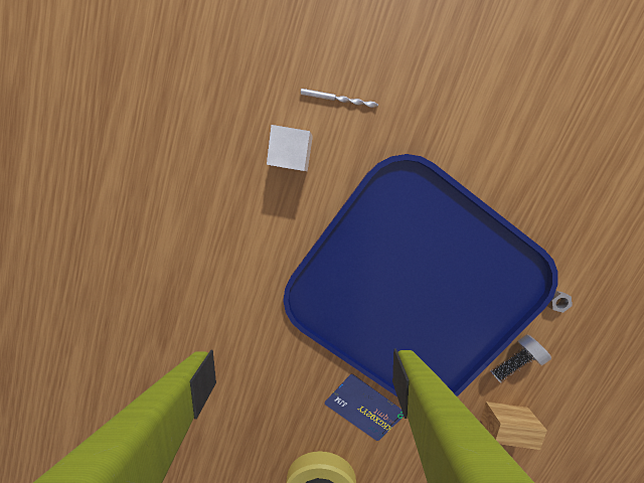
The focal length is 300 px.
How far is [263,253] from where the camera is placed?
1.065 feet

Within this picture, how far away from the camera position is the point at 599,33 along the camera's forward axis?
26.7 cm

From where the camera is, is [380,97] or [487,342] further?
[487,342]

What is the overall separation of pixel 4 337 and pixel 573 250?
65.8 cm

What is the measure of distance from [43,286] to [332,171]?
0.357 meters

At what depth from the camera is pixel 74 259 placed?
0.335m

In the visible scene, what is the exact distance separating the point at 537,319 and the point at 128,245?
18.08 inches

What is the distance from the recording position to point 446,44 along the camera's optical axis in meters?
0.274

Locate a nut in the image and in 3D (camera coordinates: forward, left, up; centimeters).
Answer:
(562, 303), at (31.8, -25.8, -6.6)

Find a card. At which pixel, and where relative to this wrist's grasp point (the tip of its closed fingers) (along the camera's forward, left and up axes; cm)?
[364,408], offset (24.1, -5.9, -15.2)

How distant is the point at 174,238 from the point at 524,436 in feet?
1.435

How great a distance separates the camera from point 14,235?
0.332m

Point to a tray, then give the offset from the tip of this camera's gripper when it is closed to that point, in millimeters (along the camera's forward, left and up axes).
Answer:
[419, 277], offset (201, -112, 11)

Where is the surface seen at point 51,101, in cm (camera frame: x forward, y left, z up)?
(29.9, 27.2, 14.1)

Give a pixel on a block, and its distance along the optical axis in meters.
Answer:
(289,148), 0.266 meters

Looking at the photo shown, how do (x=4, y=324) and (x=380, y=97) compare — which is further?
(x=4, y=324)

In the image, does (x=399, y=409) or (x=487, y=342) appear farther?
(x=399, y=409)

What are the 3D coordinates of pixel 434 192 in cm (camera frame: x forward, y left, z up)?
(30.0, -11.3, 4.9)

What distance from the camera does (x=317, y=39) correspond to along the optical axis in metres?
0.278

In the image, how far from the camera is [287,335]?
345 mm

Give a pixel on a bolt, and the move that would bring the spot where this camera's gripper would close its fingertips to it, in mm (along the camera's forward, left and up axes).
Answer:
(526, 353), offset (198, -226, -70)

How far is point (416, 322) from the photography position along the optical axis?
1.087ft
